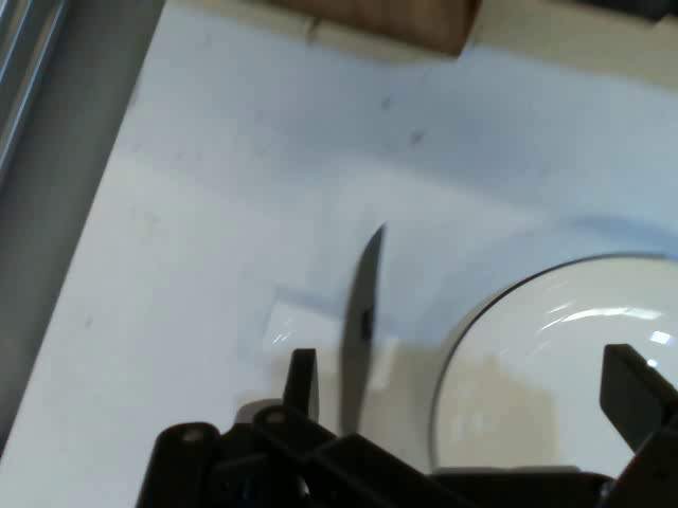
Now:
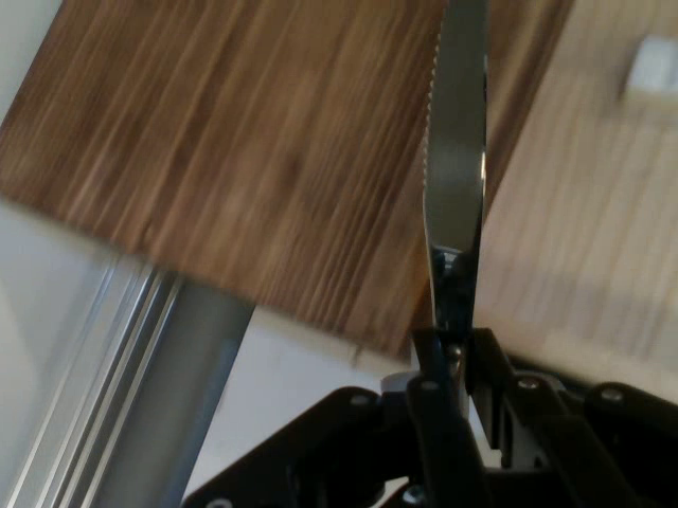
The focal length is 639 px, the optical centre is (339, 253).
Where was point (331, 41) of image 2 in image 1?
out of view
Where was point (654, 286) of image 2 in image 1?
out of view
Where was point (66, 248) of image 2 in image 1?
out of view
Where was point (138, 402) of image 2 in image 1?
[24, 112]
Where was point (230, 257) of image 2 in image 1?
out of view
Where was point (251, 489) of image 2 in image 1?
on the gripper
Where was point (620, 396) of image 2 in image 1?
on the gripper
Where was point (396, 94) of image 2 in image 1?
out of view
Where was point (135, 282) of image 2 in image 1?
out of view
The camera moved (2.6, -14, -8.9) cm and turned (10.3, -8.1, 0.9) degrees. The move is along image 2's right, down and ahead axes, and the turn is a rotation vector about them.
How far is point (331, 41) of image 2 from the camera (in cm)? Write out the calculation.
Same point in image 1: out of view, so can't triangulate
Depth by eye: about 42.0 cm
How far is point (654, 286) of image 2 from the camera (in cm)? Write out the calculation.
Same point in image 1: out of view, so can't triangulate
Depth by eye: about 42.4 cm
